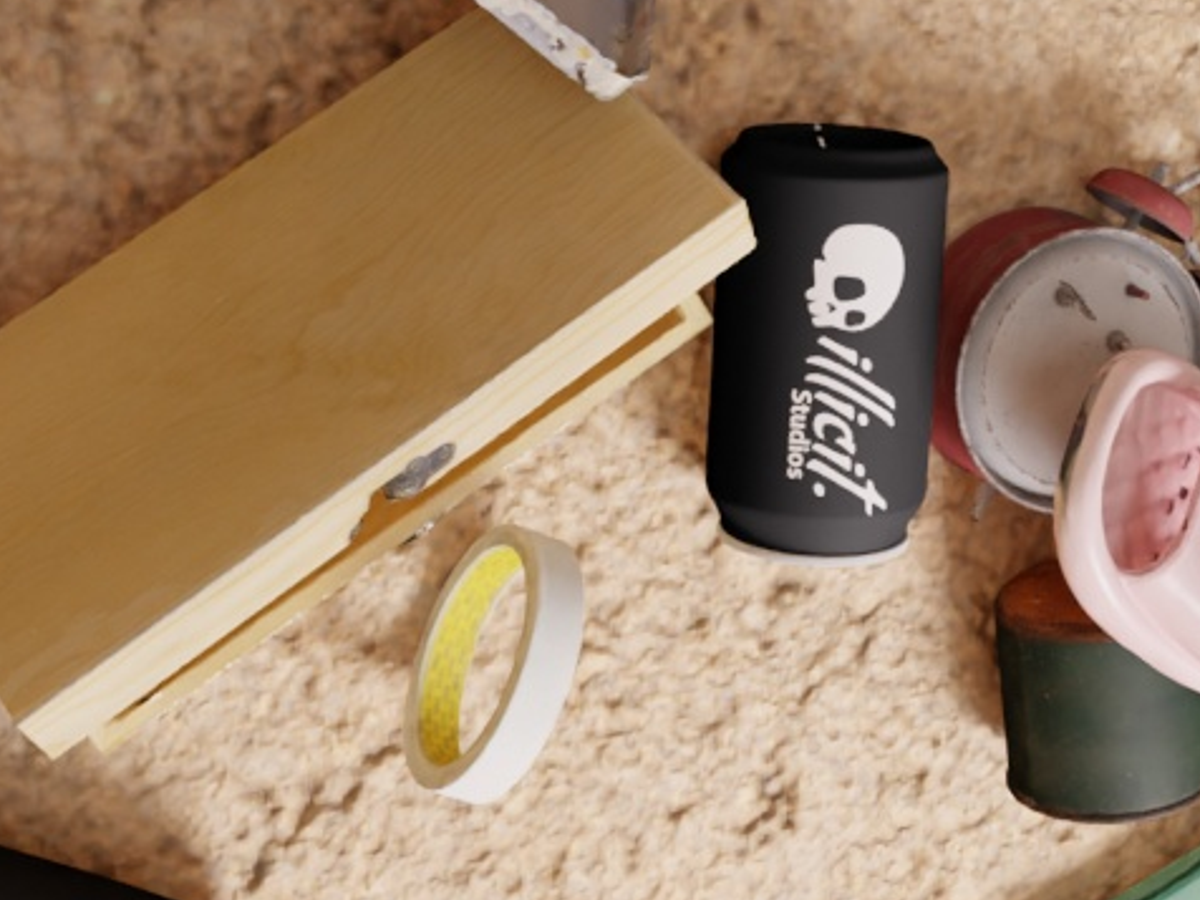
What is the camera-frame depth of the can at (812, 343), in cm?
81.9
